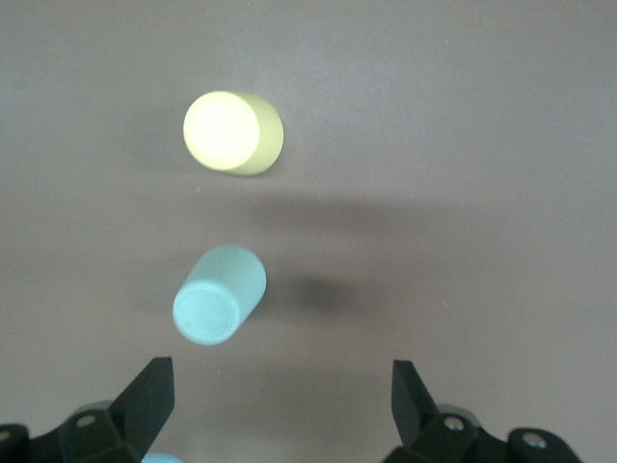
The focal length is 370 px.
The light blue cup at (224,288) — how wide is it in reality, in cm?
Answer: 5.9
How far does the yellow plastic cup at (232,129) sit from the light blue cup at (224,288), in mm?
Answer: 124
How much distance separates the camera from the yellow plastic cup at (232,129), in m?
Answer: 0.273
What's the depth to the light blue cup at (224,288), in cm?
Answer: 30.0
